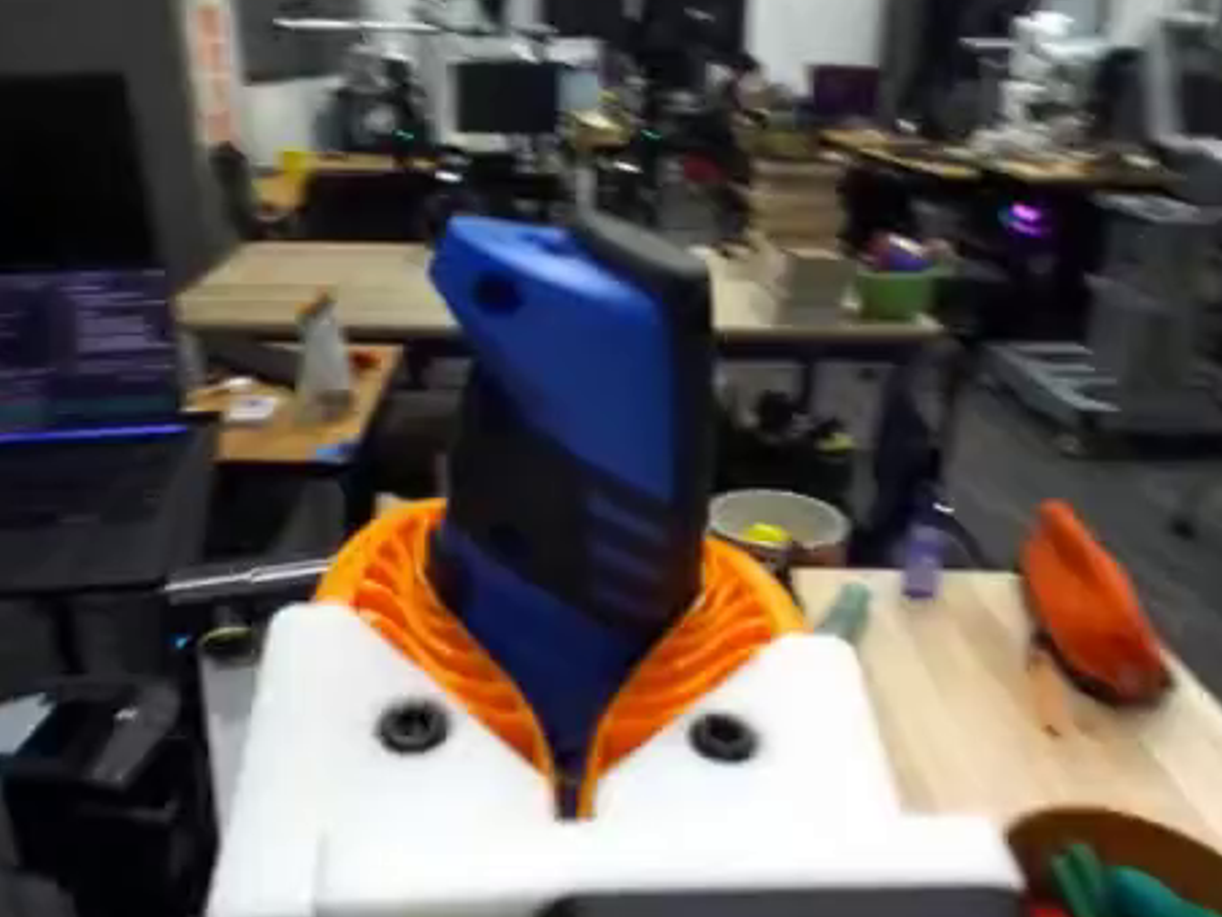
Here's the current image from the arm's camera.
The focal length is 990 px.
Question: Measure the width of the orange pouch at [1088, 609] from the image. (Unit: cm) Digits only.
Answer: 8.2

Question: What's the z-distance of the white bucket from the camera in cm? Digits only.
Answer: 105.6

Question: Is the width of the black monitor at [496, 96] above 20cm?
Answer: Yes

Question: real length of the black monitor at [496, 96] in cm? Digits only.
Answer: 45.3

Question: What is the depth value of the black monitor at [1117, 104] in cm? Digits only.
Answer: 426.3

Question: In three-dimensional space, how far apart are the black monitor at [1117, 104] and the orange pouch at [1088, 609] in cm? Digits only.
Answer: 429.8

